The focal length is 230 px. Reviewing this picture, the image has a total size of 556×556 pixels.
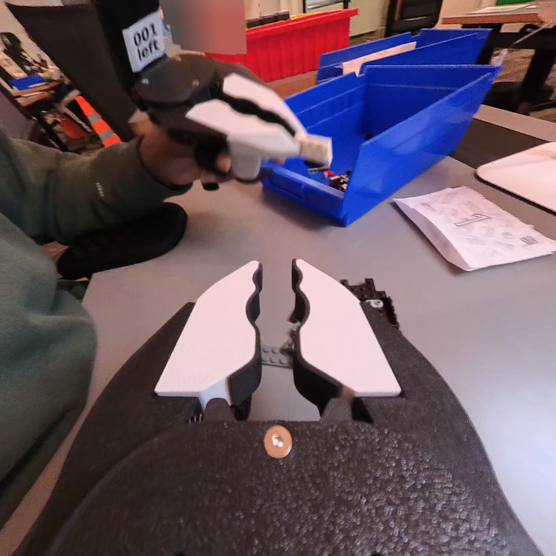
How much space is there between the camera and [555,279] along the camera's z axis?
20.8 cm

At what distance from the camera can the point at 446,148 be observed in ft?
1.135

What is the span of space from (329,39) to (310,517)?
2.979 feet

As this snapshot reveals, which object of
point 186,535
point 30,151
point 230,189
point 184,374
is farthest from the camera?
point 230,189

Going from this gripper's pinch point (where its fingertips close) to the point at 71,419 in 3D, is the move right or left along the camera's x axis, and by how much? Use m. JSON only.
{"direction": "left", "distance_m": 0.165}

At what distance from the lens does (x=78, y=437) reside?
5.4cm

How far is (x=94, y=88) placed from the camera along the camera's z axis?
80.4cm

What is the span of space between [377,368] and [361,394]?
0.011 m

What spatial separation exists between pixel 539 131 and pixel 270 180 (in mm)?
448

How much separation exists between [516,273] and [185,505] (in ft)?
0.984

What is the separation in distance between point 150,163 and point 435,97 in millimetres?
432

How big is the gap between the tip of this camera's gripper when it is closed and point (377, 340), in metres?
0.080

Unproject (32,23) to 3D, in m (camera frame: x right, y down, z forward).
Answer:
(-0.720, -0.746, 0.685)

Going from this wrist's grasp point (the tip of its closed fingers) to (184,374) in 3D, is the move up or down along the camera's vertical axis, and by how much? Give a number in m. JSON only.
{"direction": "down", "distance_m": 0.036}

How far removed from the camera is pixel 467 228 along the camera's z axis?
0.255 metres

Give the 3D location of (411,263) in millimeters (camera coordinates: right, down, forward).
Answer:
(140, -16, 245)

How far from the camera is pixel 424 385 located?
0.064m

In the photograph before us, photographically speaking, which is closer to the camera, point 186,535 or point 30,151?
point 186,535

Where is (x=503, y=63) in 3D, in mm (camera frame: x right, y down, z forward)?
(2616, -2488, 2706)

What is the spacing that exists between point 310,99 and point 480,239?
0.330 metres

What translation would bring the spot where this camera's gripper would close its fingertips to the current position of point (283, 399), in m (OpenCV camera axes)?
(0.004, 0.101, 0.034)

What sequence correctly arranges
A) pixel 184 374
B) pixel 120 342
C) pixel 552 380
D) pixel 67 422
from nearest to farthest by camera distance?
pixel 184 374, pixel 552 380, pixel 67 422, pixel 120 342

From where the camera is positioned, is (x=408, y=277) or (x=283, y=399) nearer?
(x=283, y=399)

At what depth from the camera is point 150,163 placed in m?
0.271

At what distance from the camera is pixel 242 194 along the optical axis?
1.295ft

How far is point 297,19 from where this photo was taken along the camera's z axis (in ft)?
2.540

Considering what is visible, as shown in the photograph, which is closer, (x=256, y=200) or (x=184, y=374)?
(x=184, y=374)
